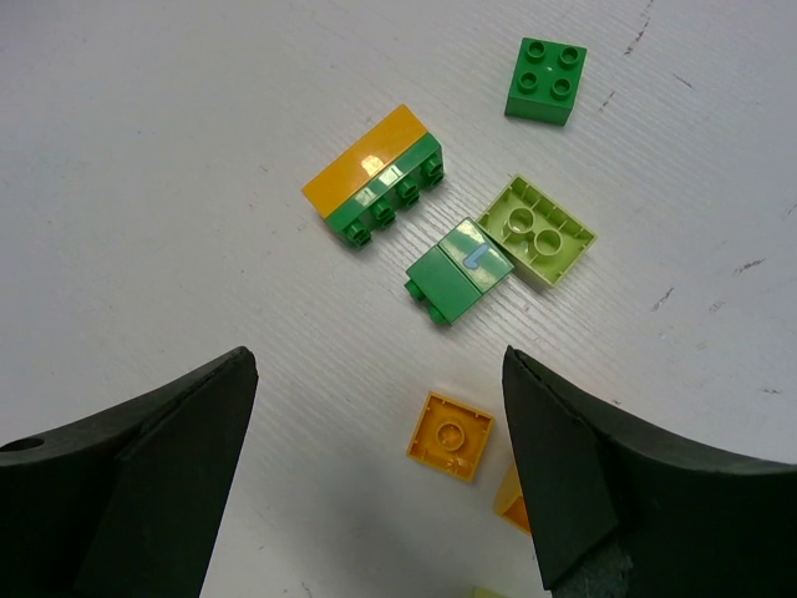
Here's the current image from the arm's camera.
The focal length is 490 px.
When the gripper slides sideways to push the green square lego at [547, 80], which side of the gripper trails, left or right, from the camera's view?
Left.

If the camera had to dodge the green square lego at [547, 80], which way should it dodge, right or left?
Left.

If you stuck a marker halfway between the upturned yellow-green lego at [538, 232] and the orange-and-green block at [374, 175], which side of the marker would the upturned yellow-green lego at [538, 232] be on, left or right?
Right.

